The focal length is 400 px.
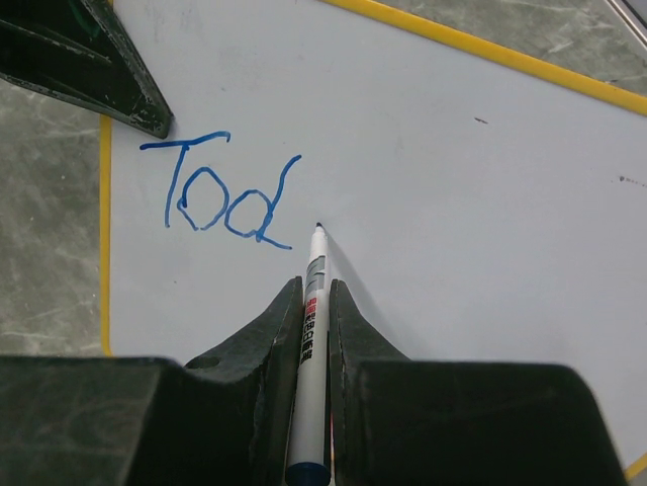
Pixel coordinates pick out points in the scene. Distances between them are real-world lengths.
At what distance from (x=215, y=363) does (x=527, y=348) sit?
0.191 meters

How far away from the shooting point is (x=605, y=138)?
157 millimetres

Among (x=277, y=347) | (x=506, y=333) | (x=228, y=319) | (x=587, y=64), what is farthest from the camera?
(x=587, y=64)

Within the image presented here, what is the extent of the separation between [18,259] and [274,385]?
364 mm

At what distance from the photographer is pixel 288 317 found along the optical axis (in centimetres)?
10.8

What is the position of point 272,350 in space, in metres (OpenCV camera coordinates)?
(-0.013, 0.023, 0.085)

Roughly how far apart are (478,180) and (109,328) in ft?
0.843

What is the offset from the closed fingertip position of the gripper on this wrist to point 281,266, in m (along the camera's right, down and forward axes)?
(-0.022, -0.004, 0.072)

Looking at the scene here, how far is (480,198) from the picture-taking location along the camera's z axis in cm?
18.0

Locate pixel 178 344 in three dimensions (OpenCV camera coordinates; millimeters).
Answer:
(-103, 70, 266)

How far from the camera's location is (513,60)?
15.1cm

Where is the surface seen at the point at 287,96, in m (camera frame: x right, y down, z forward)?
(-0.020, -0.064, 0.178)

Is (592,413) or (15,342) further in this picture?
(15,342)

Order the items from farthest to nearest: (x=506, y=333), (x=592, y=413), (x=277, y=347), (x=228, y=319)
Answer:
(x=228, y=319), (x=506, y=333), (x=277, y=347), (x=592, y=413)

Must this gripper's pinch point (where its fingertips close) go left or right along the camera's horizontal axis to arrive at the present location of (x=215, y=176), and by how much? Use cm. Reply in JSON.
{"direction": "left", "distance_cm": 5.4}

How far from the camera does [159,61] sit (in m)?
0.182

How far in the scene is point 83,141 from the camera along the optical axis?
36.9 centimetres

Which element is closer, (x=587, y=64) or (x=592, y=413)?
(x=592, y=413)

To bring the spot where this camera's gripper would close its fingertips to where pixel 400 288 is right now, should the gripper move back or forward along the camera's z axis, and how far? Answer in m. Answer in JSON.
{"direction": "forward", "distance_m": 0.062}

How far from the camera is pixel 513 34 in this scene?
425 mm

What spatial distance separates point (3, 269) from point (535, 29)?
0.570m

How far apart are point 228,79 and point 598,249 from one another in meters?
0.185

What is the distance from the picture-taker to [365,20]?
156 millimetres

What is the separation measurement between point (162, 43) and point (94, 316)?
0.245 meters

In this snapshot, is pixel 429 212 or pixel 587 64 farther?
pixel 587 64

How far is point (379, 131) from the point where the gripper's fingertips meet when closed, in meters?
0.077

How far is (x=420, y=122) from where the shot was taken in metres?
0.170
